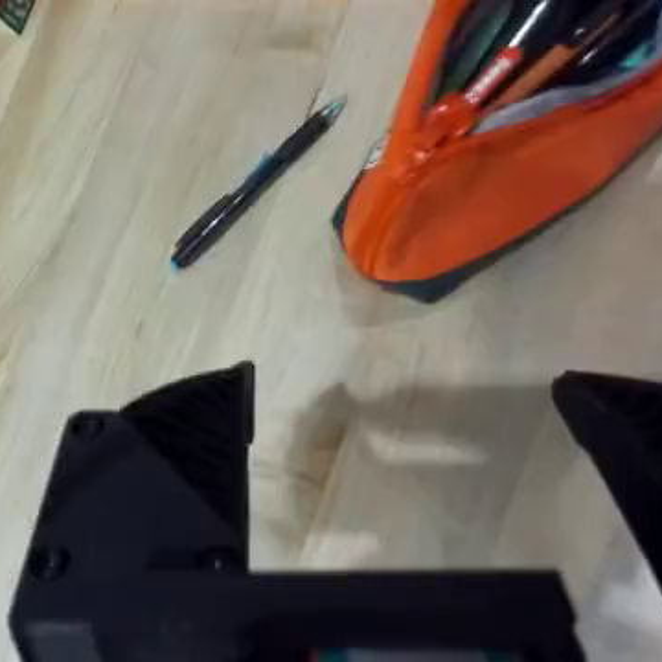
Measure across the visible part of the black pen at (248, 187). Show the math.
True size ≈ 14.1 cm
Opposite edges: (172, 264), (337, 99)
Apparent size = √((337 − 172)² + (264 − 99)²) = 233 px
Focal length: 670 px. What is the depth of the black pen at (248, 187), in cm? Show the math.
Depth = focal length × true size ÷ apparent size = 670 × 14.1 ÷ 233 = 40.5 cm
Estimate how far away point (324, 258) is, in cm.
39.5
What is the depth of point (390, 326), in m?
0.375
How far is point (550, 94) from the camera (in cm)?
28.1
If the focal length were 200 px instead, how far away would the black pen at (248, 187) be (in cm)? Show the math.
Depth = focal length × true size ÷ apparent size = 200 × 14.1 ÷ 233 = 12.1 cm
